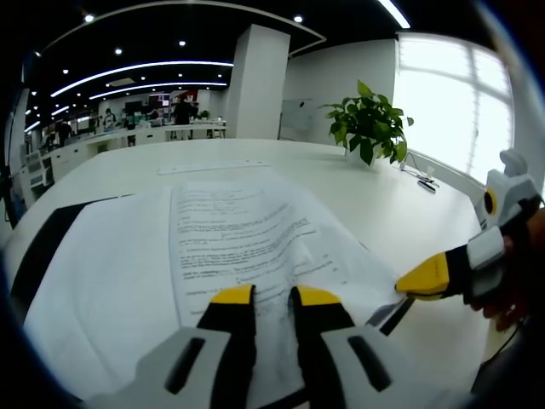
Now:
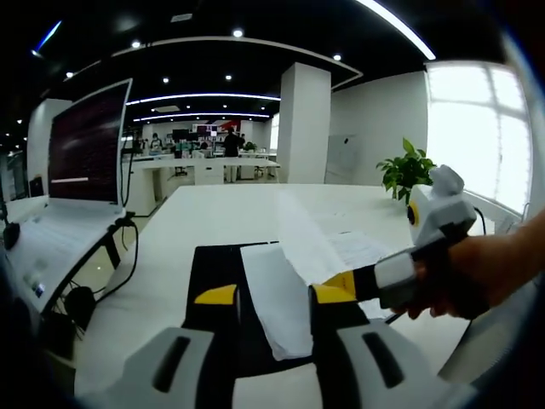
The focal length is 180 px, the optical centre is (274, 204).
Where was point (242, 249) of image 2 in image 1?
[84, 208]
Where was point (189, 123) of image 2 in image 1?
[145, 95]
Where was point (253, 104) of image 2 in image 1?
[210, 72]
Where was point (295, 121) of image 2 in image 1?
[245, 83]
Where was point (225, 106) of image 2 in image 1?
[180, 75]
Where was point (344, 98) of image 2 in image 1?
[304, 63]
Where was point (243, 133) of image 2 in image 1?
[198, 102]
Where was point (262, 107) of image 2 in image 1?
[219, 75]
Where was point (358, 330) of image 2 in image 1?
on the gripper
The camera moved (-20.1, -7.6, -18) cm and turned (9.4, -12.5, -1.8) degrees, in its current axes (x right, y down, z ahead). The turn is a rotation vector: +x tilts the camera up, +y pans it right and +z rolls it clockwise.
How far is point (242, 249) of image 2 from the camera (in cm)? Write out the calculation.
In image 1: (84, 208)
Lens distortion: too large to triangulate
Depth by eye ≈ 41.4 cm
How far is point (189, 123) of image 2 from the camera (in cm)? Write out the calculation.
In image 1: (145, 95)
Lens distortion: too large to triangulate
Depth by eye ≈ 546.1 cm
